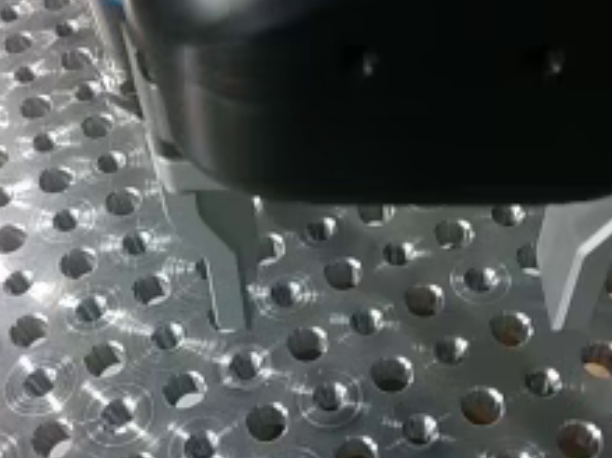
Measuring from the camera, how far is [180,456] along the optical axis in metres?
0.173

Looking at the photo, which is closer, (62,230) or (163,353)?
(163,353)

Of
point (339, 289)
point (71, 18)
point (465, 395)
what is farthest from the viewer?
point (71, 18)

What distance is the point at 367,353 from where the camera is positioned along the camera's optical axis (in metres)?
0.183

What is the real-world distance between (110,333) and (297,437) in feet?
0.166

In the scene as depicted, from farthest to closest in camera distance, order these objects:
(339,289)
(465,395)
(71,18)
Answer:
(71,18) > (339,289) > (465,395)

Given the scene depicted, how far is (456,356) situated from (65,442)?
0.278 ft

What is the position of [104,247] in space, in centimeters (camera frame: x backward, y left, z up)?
(-20.8, 4.9, -0.4)

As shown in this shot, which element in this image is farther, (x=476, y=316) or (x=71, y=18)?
(x=71, y=18)

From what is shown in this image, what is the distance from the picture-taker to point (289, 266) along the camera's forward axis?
0.199 m

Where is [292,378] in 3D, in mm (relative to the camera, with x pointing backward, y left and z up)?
(-182, 3, -32)

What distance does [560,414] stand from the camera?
0.170 metres

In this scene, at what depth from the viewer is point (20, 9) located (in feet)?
0.870

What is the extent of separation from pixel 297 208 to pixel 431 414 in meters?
0.063

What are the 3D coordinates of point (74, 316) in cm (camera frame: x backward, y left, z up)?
(-19.7, 5.3, -2.0)

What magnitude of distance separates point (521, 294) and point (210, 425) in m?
0.074

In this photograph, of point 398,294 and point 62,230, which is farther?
point 62,230

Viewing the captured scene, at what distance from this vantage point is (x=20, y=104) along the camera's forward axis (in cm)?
24.0

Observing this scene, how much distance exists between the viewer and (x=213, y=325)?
0.629 ft

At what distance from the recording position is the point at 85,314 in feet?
0.649

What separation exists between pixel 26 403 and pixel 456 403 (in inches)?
3.63

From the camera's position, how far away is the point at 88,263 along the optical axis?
0.677 feet

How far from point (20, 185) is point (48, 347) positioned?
51 mm
